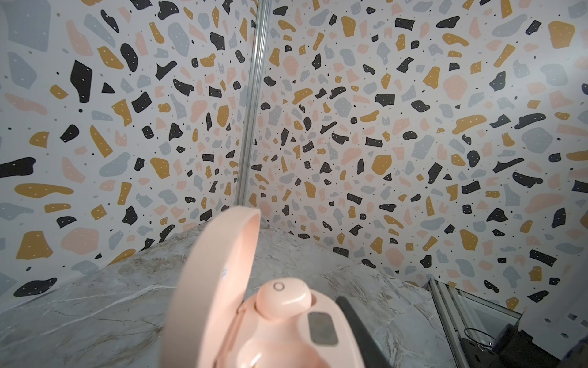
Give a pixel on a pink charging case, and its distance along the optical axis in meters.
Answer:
(286, 347), 0.063 meters

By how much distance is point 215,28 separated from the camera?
548 mm

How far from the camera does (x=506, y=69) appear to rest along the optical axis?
0.518 meters

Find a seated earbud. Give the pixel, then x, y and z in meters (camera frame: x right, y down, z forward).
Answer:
[283,297], at (-0.002, 0.037, 0.079)

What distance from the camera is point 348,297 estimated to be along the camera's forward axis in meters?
0.511

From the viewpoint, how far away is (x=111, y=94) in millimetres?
388

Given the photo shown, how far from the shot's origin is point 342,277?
1.895 ft

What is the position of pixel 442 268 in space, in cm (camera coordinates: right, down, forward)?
(48.2, 22.0, 65.0)

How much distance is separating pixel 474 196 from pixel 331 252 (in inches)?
17.28

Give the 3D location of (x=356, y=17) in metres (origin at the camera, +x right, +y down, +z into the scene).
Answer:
(0.198, -0.495, 0.618)

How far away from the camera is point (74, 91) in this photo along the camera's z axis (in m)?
0.341

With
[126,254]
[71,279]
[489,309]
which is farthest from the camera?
[489,309]

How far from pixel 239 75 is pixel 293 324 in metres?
0.750

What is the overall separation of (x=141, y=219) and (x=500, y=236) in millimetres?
969

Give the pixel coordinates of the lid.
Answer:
[216,270]

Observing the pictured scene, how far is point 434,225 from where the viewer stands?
2.090 ft

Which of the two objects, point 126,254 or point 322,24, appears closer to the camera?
point 126,254

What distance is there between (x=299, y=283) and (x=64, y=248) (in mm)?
530

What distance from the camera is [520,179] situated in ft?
1.776

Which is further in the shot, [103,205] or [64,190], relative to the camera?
[103,205]
